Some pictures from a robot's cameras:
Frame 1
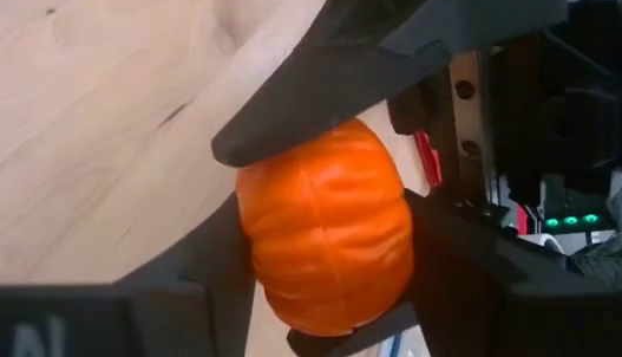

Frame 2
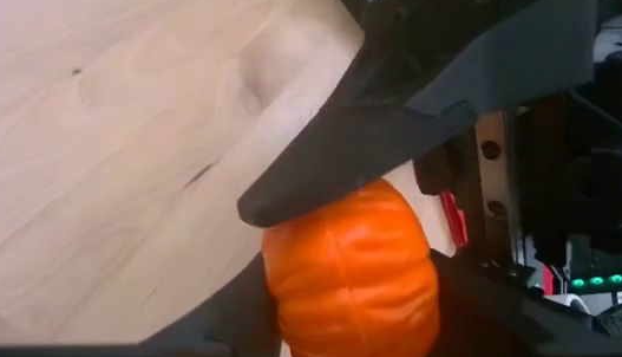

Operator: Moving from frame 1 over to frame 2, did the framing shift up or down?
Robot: up
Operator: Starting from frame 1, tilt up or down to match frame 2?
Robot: up
